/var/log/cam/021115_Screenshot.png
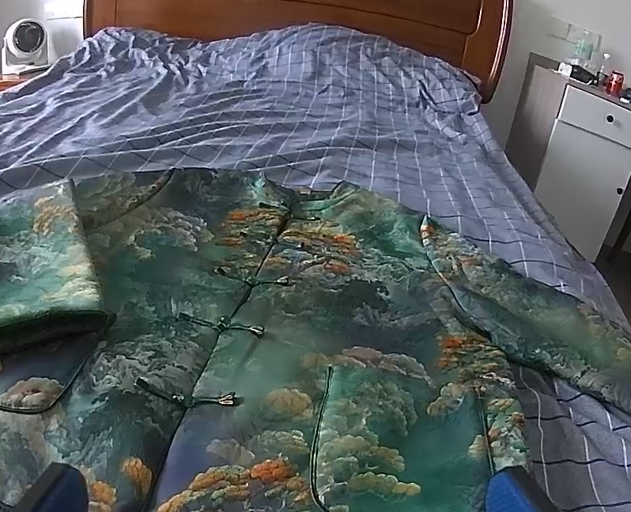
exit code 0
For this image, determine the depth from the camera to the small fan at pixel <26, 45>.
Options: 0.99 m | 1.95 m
1.95 m
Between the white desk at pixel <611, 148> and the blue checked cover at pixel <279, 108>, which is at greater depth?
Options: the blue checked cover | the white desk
the white desk
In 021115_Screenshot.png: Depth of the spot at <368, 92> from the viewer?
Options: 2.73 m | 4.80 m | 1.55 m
1.55 m
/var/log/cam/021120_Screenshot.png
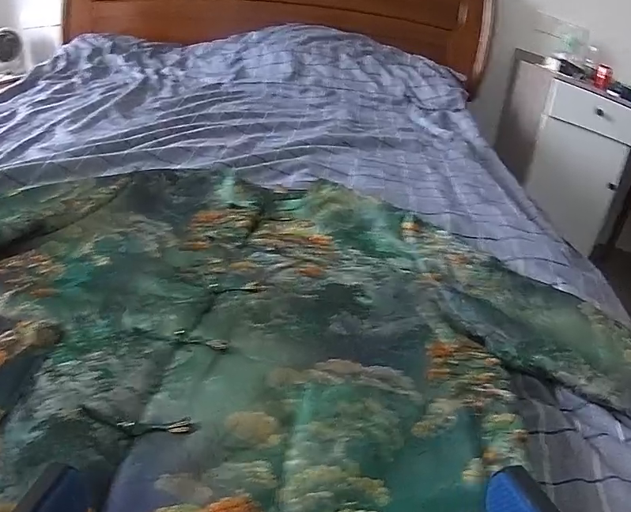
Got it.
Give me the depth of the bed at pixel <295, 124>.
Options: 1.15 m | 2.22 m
1.15 m
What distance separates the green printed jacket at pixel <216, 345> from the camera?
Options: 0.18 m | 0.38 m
0.38 m
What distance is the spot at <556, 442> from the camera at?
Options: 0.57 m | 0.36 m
0.36 m
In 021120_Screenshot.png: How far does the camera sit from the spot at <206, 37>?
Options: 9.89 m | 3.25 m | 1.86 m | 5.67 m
1.86 m
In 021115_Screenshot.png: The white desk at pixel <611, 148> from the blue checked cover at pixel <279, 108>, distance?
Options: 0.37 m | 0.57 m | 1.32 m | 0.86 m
1.32 m
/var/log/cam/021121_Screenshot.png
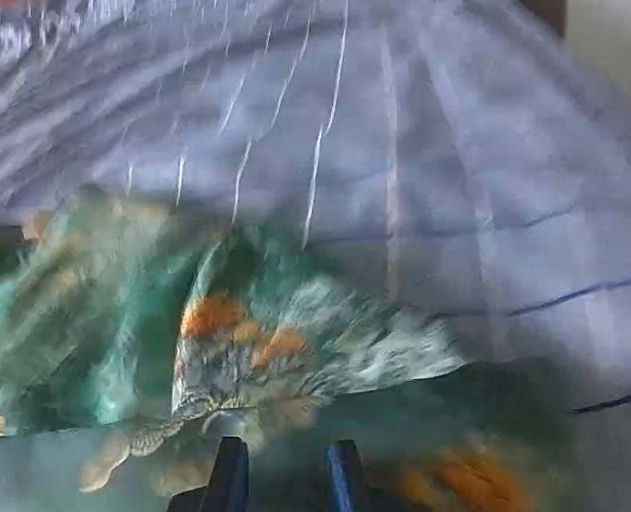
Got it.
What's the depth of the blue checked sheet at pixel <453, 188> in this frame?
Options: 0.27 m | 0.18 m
0.27 m
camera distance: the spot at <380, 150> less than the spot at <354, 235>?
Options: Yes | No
No
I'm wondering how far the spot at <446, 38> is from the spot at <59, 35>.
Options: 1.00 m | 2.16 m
1.00 m
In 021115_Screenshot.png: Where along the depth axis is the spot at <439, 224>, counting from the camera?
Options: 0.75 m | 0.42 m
0.75 m
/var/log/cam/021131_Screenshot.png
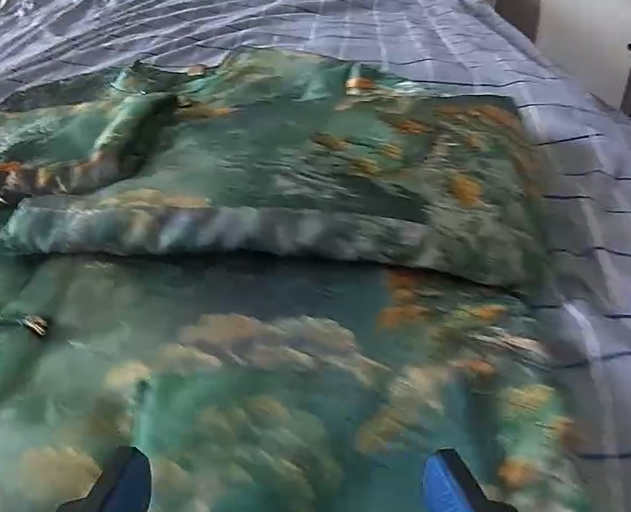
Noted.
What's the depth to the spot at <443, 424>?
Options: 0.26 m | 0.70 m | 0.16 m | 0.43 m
0.16 m
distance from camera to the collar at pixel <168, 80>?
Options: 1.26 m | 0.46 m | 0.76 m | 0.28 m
0.46 m
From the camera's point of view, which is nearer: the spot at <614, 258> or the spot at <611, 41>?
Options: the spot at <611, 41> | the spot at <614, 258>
the spot at <614, 258>
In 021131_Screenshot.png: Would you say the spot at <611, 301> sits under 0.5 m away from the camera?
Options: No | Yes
Yes
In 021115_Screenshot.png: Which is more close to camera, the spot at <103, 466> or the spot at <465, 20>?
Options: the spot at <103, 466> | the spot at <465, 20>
the spot at <103, 466>
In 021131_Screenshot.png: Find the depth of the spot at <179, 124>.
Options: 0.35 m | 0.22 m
0.35 m
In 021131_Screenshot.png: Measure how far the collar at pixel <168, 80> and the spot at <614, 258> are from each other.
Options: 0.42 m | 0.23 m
0.42 m
